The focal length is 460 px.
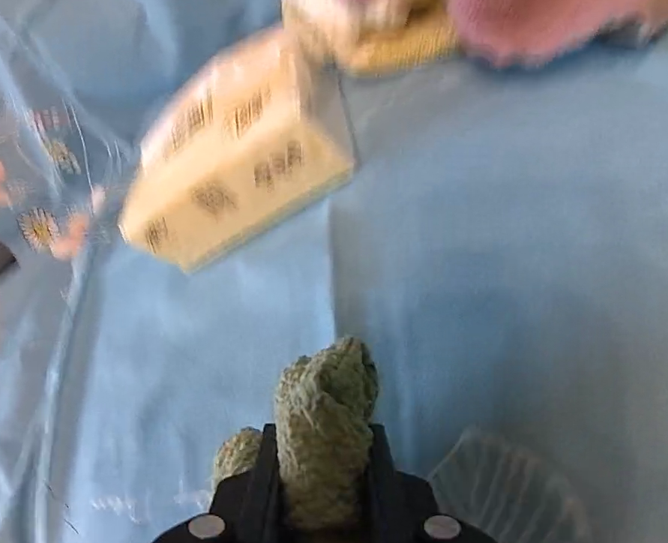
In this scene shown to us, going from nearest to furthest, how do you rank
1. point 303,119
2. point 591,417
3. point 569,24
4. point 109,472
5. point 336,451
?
point 336,451, point 591,417, point 569,24, point 303,119, point 109,472

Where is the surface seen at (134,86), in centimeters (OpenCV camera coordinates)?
(-19.7, -19.0, 40.6)

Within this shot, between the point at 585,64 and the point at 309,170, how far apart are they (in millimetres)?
139

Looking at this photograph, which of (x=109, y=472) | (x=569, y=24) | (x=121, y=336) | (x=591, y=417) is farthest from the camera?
(x=121, y=336)

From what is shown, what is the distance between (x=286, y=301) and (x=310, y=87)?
0.10 meters

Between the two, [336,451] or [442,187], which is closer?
[336,451]

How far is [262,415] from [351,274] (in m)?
0.07

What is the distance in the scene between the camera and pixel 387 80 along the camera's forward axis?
0.24m

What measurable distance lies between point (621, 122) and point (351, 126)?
0.14 m

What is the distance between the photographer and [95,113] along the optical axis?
42.8 centimetres

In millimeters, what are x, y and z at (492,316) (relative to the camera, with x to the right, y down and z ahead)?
(54, 14, 150)

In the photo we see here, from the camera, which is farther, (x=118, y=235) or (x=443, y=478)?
(x=118, y=235)

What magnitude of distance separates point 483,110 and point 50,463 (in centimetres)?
37.0

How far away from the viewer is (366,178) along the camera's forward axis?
21.5 cm

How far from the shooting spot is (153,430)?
0.23m

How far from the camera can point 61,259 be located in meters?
0.49

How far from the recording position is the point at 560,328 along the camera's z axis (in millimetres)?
134

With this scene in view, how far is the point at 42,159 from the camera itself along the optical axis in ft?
1.51

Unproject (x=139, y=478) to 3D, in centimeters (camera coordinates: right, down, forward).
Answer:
(-11.1, 11.4, 22.4)

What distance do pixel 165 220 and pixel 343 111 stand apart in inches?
4.49

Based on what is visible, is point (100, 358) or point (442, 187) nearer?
point (442, 187)

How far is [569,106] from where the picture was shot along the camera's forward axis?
166mm

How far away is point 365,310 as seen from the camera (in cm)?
18.2
